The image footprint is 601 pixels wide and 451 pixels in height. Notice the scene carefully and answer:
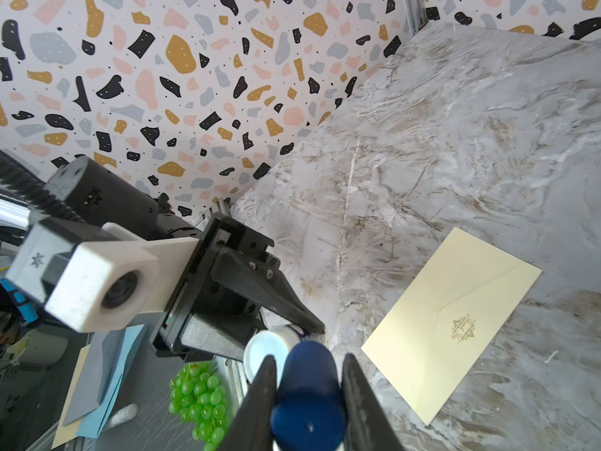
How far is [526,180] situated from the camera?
0.349 m

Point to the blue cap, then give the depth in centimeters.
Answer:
(308, 394), 7.6 centimeters

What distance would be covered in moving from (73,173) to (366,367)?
37.5 centimetres

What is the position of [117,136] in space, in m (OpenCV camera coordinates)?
(-0.421, -0.193, 0.599)

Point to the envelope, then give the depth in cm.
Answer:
[450,324], 32.0 cm

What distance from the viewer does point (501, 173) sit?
372 mm

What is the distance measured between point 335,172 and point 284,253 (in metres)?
0.204

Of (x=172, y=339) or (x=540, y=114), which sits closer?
(x=172, y=339)

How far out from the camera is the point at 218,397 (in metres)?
0.421

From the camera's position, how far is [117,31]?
1.655 feet

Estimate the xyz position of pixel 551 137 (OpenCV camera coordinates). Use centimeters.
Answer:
(36.9, -12.1, 35.7)

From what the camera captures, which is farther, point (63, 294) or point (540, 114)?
point (540, 114)

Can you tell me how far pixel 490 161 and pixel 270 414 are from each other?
1.527ft

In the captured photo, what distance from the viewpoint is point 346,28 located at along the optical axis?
0.642 metres

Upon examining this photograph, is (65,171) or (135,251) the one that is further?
(65,171)

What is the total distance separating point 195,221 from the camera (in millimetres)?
790

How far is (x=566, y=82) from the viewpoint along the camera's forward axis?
38.1cm

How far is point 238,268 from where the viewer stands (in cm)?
16.7

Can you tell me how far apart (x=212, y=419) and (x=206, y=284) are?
347 millimetres
